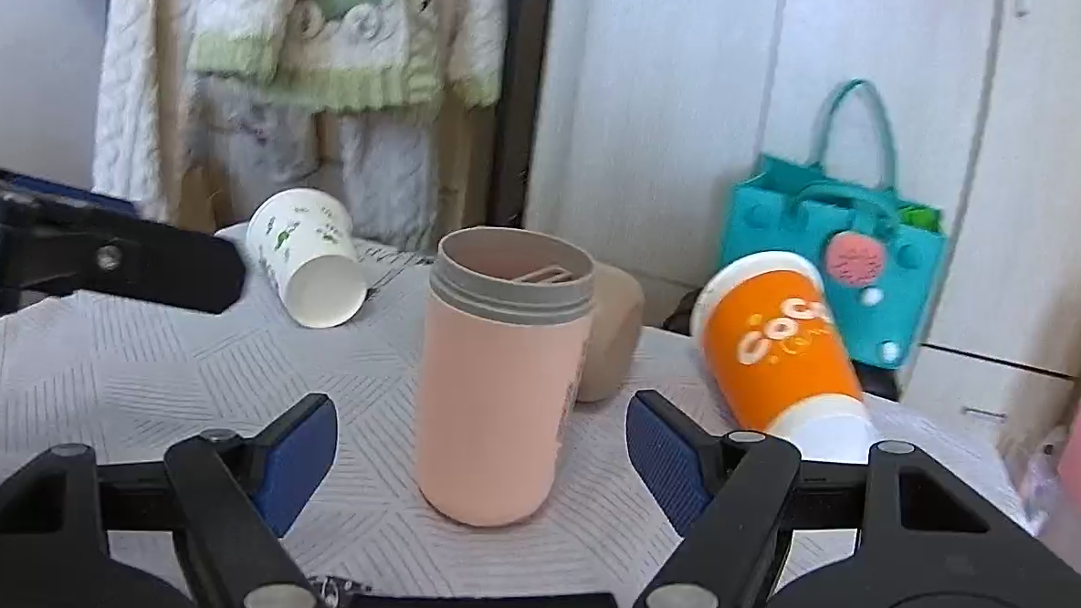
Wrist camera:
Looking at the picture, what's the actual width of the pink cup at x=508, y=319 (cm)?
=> 5.8
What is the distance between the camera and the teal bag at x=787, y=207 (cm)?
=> 77.8
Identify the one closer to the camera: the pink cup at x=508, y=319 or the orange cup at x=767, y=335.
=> pink cup
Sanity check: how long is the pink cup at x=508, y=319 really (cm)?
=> 12.1
